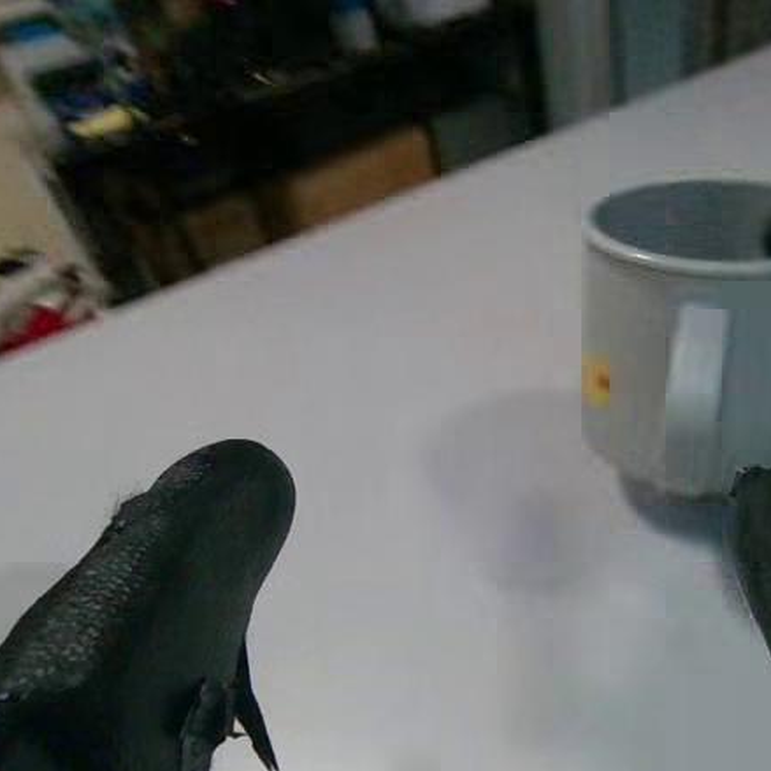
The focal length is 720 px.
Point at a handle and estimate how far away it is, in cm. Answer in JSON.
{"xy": [692, 404], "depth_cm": 19.0}
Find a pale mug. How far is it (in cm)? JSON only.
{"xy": [708, 346], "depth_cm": 19.1}
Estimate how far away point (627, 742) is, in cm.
18.7
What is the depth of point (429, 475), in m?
0.289
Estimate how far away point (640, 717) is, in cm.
19.1
